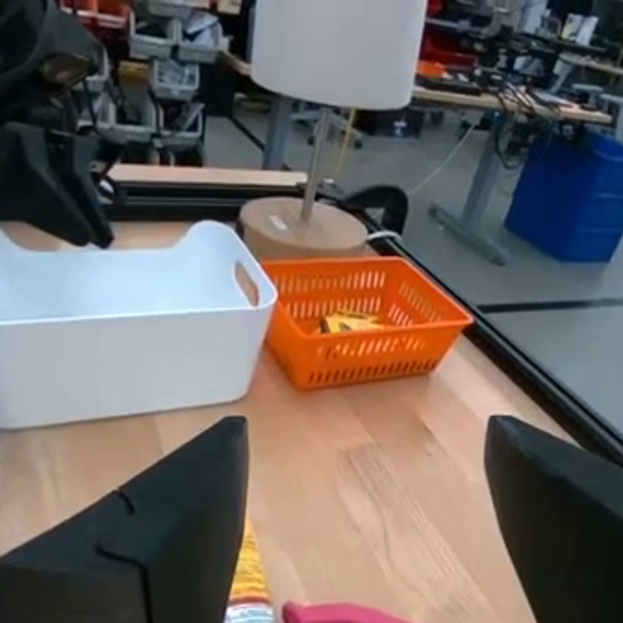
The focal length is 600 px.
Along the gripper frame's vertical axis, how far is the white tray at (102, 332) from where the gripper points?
6.3 cm down

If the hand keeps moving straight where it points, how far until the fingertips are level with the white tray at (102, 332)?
Around 22.5 cm

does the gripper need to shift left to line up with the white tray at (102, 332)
Yes

